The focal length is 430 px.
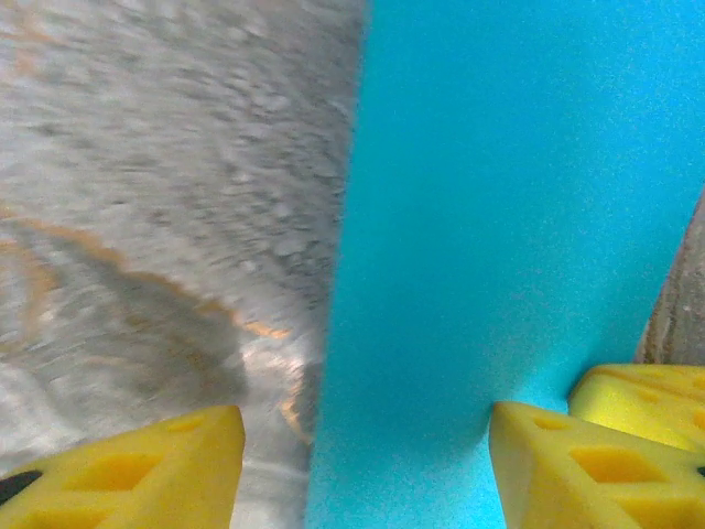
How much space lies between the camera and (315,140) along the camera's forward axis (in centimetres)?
8.1

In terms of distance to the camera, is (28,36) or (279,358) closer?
(28,36)

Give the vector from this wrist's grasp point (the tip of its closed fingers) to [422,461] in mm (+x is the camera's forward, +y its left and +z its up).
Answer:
(22, -16, -17)

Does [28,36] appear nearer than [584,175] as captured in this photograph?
Yes

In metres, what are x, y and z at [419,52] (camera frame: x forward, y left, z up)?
(0.078, -0.011, 0.038)

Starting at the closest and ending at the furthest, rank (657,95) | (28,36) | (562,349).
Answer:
(28,36) < (657,95) < (562,349)

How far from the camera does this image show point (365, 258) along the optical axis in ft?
0.299

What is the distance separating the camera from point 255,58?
0.244 ft

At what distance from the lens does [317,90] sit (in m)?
0.078

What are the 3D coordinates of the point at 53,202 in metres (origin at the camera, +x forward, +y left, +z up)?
(0.077, 0.055, 0.011)

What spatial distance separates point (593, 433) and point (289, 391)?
0.207 ft

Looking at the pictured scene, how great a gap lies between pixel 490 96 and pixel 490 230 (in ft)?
0.090

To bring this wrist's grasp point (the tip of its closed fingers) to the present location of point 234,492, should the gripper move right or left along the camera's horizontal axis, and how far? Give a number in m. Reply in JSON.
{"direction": "left", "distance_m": 0.027}

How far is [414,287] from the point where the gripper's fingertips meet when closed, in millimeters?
32

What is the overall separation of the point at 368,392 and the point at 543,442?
44 mm

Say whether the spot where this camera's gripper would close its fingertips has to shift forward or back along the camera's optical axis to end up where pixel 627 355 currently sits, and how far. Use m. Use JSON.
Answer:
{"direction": "forward", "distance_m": 0.023}

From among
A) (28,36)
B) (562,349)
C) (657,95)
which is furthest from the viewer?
(562,349)

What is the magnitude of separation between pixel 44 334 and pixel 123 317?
16mm

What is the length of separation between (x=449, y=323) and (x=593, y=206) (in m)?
0.041

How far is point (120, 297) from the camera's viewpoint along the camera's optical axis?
3.38 inches

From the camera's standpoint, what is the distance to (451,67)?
8.0 centimetres

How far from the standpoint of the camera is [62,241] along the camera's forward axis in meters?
0.080

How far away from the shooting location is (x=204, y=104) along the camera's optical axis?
76 millimetres

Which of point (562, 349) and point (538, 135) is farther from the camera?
point (562, 349)

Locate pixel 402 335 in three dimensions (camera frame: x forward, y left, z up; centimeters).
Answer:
(9.9, -1.0, -1.6)

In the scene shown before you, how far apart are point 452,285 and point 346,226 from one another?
0.091 feet

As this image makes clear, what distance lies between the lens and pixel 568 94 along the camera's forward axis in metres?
0.085
